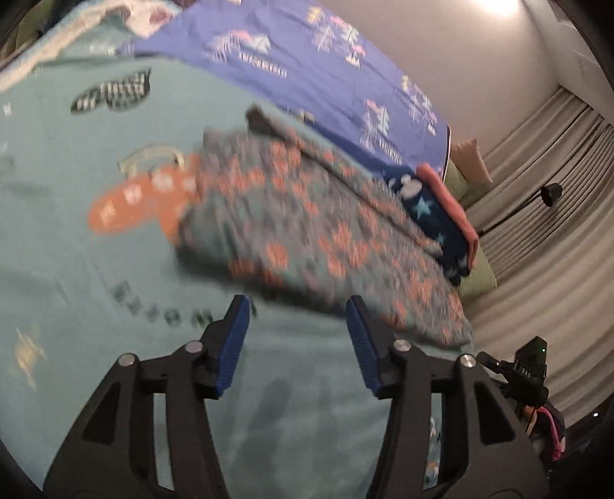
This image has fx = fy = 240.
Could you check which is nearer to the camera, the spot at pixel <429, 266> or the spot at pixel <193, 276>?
the spot at pixel <193, 276>
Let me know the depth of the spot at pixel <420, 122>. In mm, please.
994 mm
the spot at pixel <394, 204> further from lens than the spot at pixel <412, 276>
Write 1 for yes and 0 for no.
1
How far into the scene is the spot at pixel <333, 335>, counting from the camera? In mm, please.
161 mm
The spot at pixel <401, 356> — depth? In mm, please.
67 mm
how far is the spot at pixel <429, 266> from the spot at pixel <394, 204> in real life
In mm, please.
139 mm
